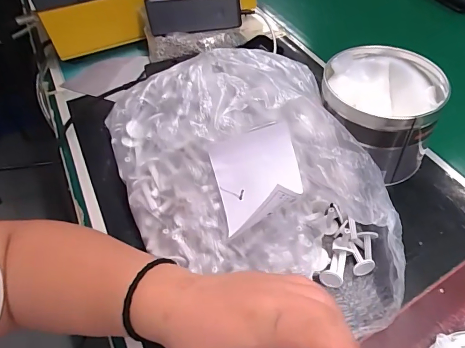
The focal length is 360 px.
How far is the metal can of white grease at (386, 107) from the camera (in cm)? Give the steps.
Opposite edges: (387, 46), (387, 186)
Physical span ≈ 16.1 cm
Span in the image = 186 - 46 = 140 px
Depth = focal length · physical span / span in the image = 360 · 16.1 / 140 = 41.4 cm
